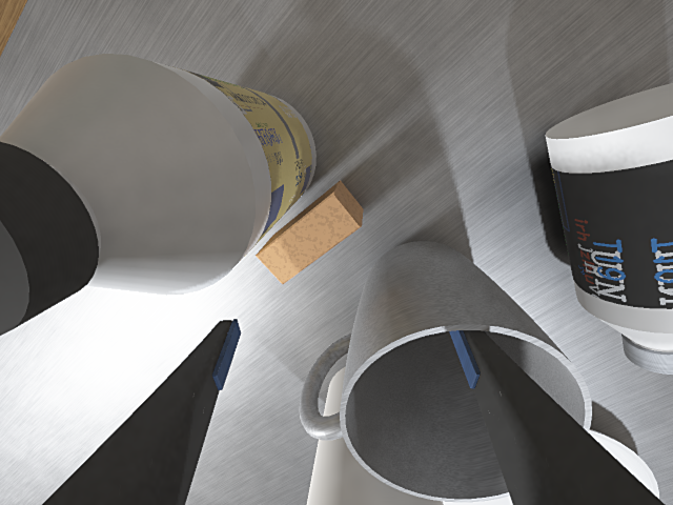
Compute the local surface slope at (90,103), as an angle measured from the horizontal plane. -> 56°
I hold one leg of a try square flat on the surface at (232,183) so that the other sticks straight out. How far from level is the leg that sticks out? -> 34°
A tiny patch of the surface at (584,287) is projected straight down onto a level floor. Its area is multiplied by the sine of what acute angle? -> 3°
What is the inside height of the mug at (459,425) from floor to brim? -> 9.7 centimetres
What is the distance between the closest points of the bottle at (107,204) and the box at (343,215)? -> 0.7 centimetres
